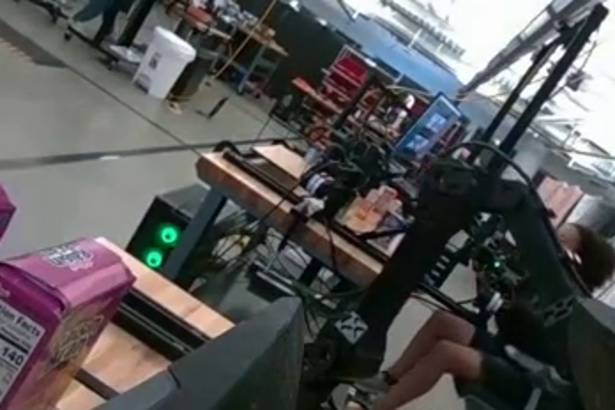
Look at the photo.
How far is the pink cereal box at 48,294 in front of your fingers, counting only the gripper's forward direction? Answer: ~14.3 cm
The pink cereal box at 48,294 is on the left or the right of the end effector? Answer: left
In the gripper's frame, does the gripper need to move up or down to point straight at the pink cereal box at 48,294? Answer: down
